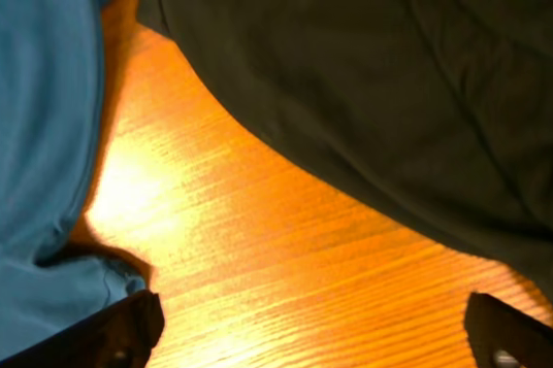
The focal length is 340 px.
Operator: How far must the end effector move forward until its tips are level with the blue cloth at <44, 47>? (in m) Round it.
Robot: I'd say 0.20 metres.
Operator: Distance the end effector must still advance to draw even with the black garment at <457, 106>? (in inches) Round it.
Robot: About 6 inches.
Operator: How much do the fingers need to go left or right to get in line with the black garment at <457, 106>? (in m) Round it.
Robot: For the black garment at <457, 106>: 0.10 metres right.
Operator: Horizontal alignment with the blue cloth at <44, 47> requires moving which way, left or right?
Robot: Confirmed: left.
